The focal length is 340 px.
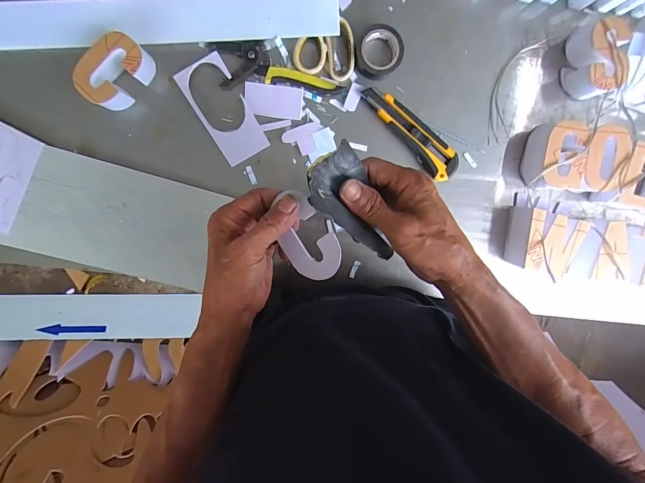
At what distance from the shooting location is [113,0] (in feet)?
1.36

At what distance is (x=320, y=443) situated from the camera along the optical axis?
246mm

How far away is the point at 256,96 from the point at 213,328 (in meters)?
0.30

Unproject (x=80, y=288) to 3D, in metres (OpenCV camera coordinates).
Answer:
(-0.853, 0.165, 1.196)

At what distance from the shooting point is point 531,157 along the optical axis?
0.47 meters

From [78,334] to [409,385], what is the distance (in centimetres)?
130.8

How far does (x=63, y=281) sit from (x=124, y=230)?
985 millimetres

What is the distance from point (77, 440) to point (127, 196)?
86.3 cm

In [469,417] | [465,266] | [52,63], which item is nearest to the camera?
[469,417]

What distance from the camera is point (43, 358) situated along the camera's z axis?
1111 millimetres

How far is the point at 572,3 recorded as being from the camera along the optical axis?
0.44m

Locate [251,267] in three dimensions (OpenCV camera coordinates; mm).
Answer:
(-59, 21, 280)

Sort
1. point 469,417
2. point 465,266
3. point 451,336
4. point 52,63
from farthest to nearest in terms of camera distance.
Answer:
1. point 52,63
2. point 451,336
3. point 465,266
4. point 469,417

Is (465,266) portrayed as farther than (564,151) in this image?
No

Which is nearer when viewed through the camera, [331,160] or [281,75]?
[331,160]

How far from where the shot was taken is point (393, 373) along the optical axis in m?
0.26

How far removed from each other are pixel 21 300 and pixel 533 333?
1.53 m

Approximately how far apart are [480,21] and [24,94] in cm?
58.9

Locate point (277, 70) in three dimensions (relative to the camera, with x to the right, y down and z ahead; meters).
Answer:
(-0.057, -0.215, 0.427)

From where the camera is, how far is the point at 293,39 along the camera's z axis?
424 mm

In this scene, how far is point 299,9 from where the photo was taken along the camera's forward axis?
1.381 ft

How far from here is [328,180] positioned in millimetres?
275
